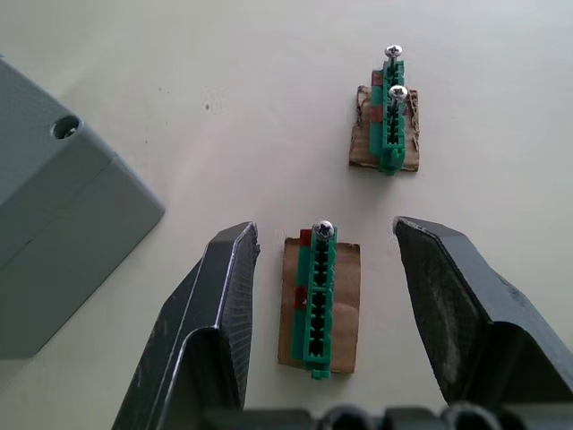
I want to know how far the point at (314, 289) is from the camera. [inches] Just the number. 4.3
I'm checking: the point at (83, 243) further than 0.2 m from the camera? Nope
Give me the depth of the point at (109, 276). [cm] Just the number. 13.4
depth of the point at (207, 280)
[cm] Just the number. 7.0
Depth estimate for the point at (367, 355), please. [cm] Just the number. 11.3
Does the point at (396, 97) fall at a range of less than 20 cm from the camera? Yep
